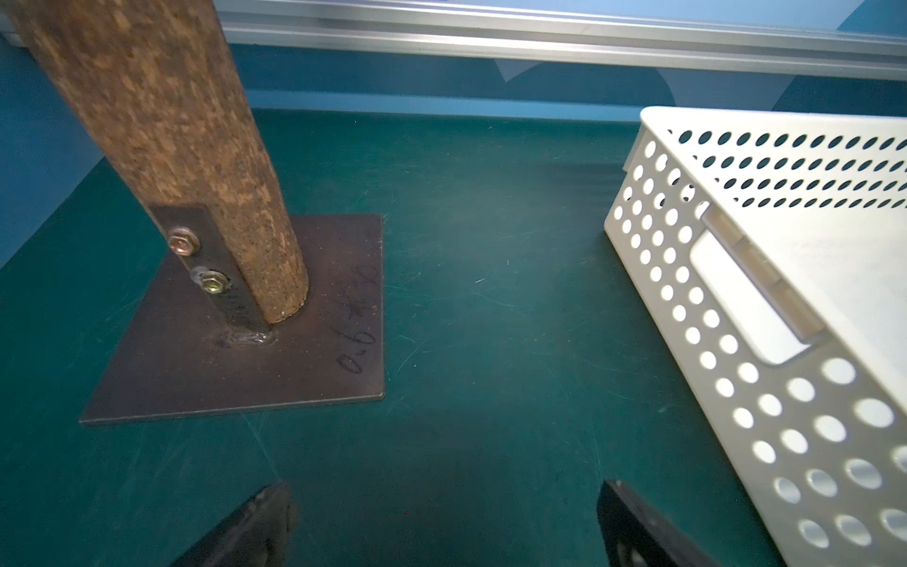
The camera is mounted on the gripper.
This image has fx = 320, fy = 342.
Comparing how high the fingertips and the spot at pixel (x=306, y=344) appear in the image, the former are lower.
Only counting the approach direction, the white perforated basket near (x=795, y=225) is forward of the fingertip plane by 0.203 m.
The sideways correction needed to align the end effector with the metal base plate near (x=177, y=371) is 0.137 m left.
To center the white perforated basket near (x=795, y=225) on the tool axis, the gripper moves 0.289 m right and 0.027 m up.
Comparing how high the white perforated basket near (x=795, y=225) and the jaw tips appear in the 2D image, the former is higher.
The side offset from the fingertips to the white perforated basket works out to 0.289 m right.
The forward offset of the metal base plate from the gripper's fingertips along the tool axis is 0.068 m.
